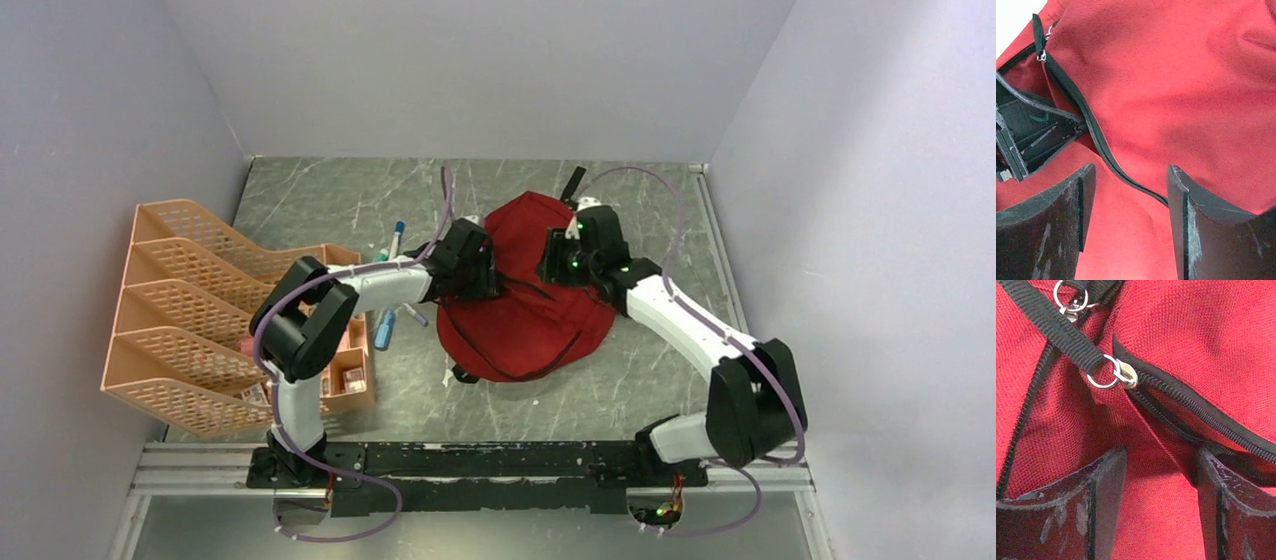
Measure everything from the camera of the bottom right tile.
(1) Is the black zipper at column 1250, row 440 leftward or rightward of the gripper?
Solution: Should be right.
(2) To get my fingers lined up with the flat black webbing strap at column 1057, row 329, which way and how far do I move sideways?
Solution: Looks like 1.3 inches left.
